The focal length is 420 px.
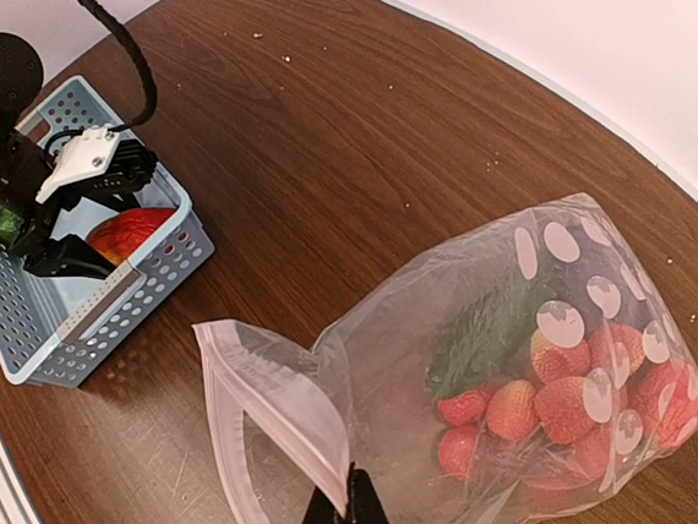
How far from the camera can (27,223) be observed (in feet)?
0.835

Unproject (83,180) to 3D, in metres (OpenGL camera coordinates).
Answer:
(-0.186, 0.058, -0.247)

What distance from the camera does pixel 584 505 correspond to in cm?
24.6

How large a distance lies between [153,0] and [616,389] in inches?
33.49

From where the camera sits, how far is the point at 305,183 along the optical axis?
0.380 m

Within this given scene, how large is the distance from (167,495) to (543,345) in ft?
1.035

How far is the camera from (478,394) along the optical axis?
10.86 inches

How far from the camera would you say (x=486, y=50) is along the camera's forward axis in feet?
1.452

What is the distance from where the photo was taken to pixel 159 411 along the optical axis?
0.996 ft

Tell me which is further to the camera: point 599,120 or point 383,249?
point 599,120

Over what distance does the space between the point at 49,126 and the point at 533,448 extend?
58.2 cm

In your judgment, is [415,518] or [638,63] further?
[638,63]

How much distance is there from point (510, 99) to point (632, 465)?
375 millimetres

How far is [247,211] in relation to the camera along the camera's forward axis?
0.373 m

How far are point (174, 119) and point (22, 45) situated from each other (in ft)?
0.845

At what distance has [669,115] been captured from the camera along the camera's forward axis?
33.2cm

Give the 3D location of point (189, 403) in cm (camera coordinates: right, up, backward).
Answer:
(-12.9, -11.4, -30.5)

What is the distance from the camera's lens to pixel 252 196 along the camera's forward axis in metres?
0.379

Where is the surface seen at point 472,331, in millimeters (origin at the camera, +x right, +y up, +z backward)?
(91, -51, -297)

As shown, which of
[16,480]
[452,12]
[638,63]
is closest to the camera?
[16,480]

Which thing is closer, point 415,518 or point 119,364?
point 415,518

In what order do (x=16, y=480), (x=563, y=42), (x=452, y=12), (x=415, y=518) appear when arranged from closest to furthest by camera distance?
(x=415, y=518), (x=16, y=480), (x=563, y=42), (x=452, y=12)

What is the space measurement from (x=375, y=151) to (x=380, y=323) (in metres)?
0.171
